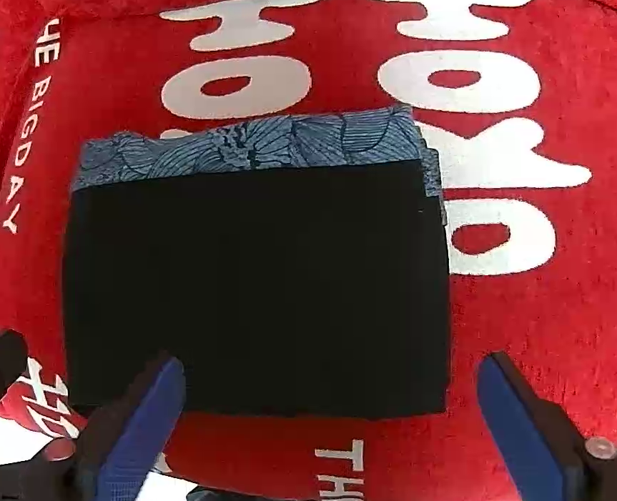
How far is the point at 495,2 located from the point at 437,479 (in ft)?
1.38

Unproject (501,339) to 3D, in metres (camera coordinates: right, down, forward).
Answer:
(0.140, 0.066, 0.295)

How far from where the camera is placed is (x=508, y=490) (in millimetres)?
305

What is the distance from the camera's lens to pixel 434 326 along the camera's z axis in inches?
9.68

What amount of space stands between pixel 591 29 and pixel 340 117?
0.28 metres

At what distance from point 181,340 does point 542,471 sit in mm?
233

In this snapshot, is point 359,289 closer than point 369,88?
Yes

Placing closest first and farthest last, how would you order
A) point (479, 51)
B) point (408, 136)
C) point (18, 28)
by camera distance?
point (408, 136) < point (479, 51) < point (18, 28)

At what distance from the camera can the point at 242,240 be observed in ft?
0.87

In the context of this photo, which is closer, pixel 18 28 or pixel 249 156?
pixel 249 156

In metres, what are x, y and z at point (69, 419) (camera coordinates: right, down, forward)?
(-0.239, 0.169, 0.371)

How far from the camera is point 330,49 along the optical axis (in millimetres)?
349

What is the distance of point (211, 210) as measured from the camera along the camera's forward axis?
0.884 feet

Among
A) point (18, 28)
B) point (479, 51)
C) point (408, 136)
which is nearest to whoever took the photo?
point (408, 136)

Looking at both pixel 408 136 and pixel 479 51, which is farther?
pixel 479 51

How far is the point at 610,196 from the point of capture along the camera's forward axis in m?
0.29

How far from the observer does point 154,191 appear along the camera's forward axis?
0.900 feet

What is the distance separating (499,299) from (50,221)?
1.314ft

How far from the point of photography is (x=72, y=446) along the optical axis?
0.08 meters

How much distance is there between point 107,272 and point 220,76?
19.5 cm

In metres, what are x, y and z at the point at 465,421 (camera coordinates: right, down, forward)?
(0.117, 0.129, 0.300)

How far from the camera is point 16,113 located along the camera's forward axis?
42.3cm
